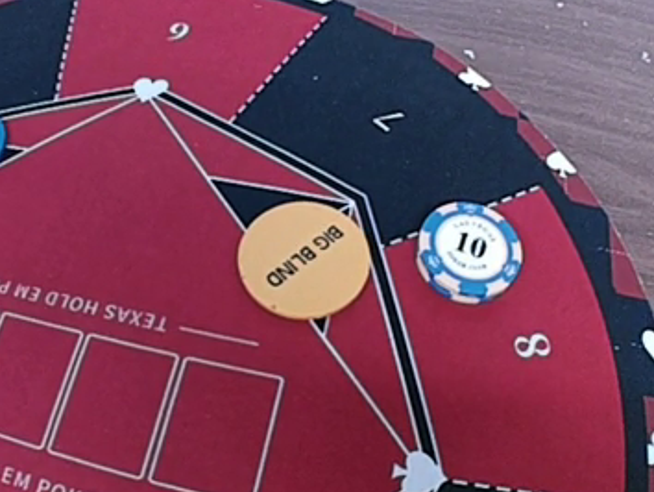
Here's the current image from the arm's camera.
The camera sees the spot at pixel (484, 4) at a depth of 13 inches.
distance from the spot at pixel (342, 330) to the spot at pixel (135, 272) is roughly 3 inches
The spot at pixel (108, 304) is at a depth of 9 inches.
